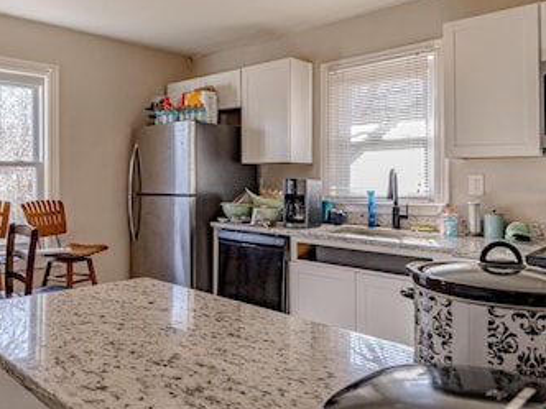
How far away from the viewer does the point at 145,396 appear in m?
0.76

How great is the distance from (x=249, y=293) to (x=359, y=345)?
101 inches

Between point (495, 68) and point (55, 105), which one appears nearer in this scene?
point (495, 68)

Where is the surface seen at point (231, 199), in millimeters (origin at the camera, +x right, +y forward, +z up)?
(-361, 4092, 46)

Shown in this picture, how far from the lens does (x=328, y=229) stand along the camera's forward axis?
358 cm

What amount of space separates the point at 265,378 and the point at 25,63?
3.52 metres

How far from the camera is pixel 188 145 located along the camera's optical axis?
376 centimetres

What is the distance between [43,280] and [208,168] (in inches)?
59.3

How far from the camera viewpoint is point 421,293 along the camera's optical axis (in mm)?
823

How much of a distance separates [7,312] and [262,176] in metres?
3.25

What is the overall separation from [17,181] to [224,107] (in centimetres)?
181

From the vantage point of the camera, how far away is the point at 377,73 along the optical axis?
146 inches

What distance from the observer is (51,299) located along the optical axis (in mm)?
1275

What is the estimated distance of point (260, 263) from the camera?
350 cm

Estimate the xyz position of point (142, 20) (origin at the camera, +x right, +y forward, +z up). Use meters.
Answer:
(-1.02, 3.65, 1.44)

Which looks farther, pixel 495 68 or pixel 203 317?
pixel 495 68

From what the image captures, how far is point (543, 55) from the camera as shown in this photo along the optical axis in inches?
109

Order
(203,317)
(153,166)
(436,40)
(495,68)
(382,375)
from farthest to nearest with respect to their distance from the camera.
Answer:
(153,166)
(436,40)
(495,68)
(203,317)
(382,375)

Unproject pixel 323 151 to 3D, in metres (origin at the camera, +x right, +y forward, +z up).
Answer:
(0.37, 3.98, 0.42)

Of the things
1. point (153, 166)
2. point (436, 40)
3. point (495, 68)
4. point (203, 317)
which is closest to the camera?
point (203, 317)

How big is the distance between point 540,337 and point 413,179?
2.95m

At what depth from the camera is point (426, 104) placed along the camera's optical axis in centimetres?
352
